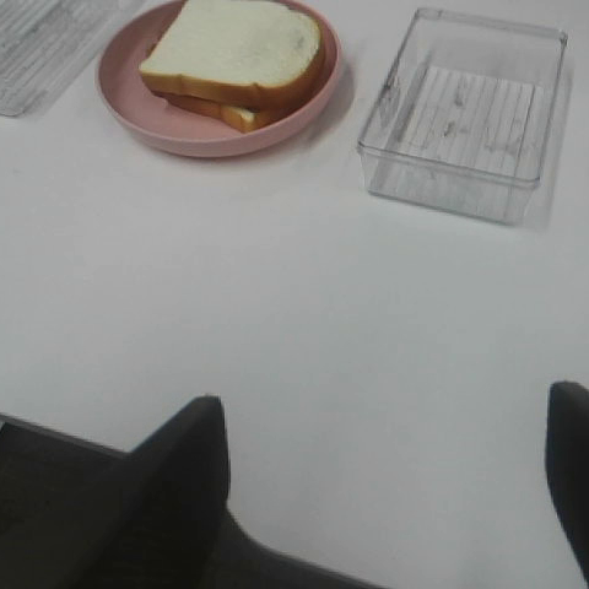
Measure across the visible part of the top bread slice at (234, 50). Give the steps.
True span ≈ 13.3 cm
Edges: (161, 38), (322, 65)
Span in pixels = √((322 − 161)² + (65 − 38)²) = 163 px
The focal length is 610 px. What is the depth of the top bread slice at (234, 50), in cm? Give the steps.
Depth = focal length × true span ÷ span in pixels = 610 × 13.3 ÷ 163 = 49.8 cm
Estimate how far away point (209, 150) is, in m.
0.471
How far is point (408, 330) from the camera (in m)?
0.401
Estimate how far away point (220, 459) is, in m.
0.114
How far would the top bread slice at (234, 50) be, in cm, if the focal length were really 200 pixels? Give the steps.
Depth = focal length × true span ÷ span in pixels = 200 × 13.3 ÷ 163 = 16.3 cm
